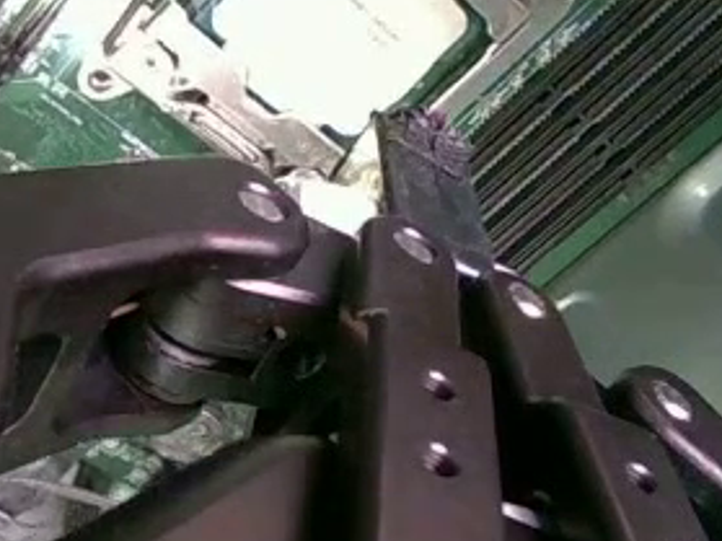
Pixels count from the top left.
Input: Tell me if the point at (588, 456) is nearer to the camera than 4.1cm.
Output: Nope.
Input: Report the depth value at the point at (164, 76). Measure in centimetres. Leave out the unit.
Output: 22.0
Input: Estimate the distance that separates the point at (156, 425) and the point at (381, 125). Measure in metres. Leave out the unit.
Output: 0.067
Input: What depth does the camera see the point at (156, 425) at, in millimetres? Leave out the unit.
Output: 111
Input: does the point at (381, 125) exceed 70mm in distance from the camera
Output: Yep.
